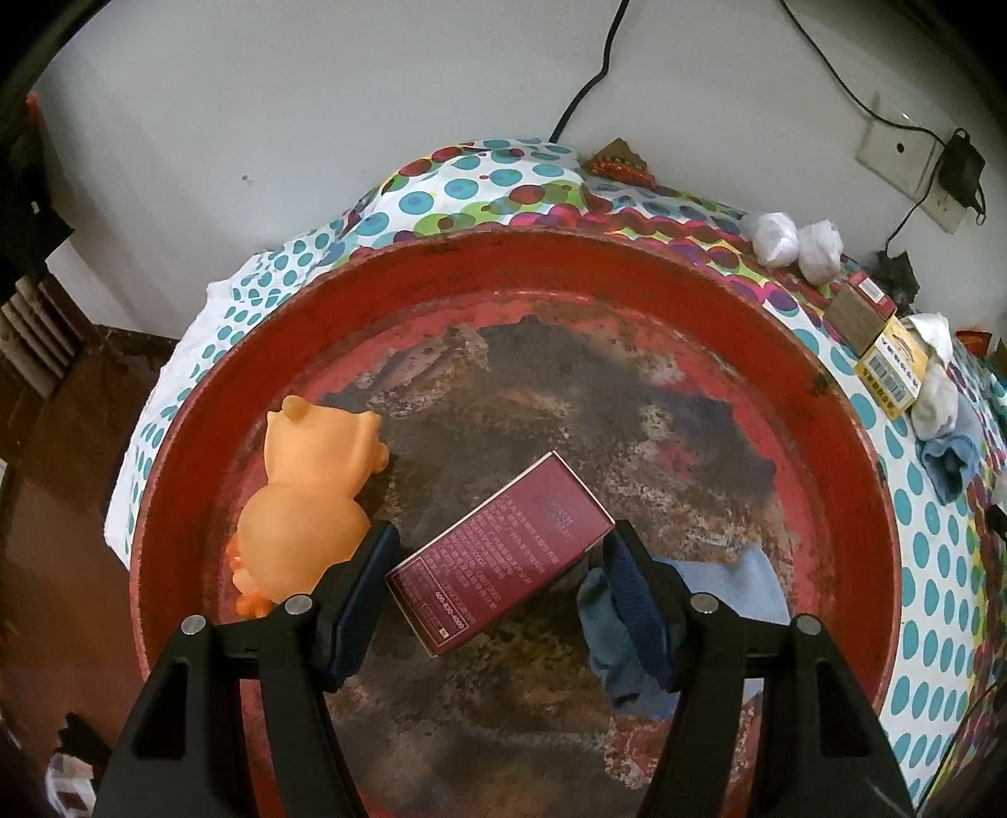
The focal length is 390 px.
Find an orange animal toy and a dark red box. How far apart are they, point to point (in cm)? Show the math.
Orange animal toy: at (302, 523), depth ~ 10.6 cm
Dark red box: at (540, 523), depth ~ 11.3 cm
Difference across the image ~ 7.3 cm
Depth difference = 11.3 - 10.6 = 0.7 cm
Straight-line distance = sqrt(difference across the image**2 + depth difference**2) = sqrt(7.3**2 + 0.7**2) = 7.3 cm
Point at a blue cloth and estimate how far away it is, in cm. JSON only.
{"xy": [749, 586], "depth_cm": 10.1}
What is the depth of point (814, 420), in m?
0.146
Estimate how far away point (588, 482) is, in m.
0.157
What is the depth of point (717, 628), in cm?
6.2
